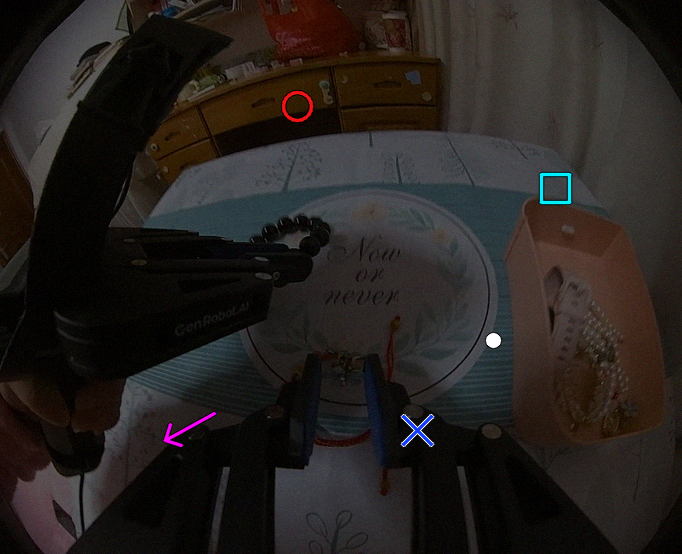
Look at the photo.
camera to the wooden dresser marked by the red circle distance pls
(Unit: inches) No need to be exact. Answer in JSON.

{"value_in": 28}

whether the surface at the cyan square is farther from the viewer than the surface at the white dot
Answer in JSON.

{"value": true}

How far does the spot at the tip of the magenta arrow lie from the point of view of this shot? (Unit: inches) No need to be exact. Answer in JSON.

{"value_in": 6}

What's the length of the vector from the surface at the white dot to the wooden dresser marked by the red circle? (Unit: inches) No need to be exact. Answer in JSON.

{"value_in": 35}

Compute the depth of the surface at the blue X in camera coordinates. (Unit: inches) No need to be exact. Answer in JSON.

{"value_in": 3}

